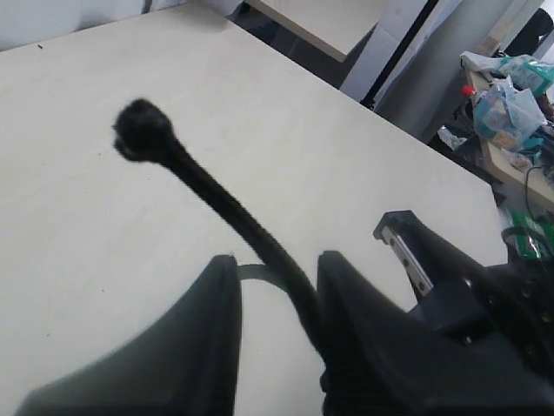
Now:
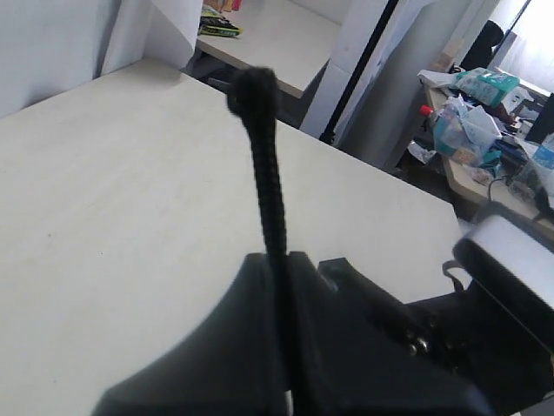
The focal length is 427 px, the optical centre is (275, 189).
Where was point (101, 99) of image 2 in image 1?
[149, 34]
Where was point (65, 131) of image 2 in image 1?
[115, 60]
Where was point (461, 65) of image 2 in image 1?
[505, 51]
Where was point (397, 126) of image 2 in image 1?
[430, 108]
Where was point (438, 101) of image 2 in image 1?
[479, 84]
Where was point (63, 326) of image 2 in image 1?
[111, 241]
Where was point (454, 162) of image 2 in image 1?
[493, 145]
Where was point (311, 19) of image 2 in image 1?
out of view
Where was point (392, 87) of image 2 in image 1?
[431, 67]
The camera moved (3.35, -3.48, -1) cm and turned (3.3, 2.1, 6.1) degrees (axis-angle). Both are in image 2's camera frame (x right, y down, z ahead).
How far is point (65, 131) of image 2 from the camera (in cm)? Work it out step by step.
Match in image 1: (115, 60)
Lens distortion: small
Corrected for the turn = (115, 60) rotated by (-3.3, -2.1, -6.1) degrees = (88, 103)
Parallax in y = 103 - 131 = -28 px
Pixels from centre = 103 - 189 = -86 px
Depth = (focal length * move down - pixels from centre * move ahead) / parallax = (427 * (-3.48) - (-86) * (-1)) / (-28) = (-1485.96 - 86) / (-28) = -1571.96 / (-28) = 56.1 cm
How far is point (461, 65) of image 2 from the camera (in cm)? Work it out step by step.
Match in image 1: (505, 51)
Lens distortion: small
Corrected for the turn = (505, 51) rotated by (-3.3, -2.1, -6.1) degrees = (467, 58)
Parallax in y = 58 - 65 = -7 px, too small to triangulate
Depth by eye ≈ 249.3 cm
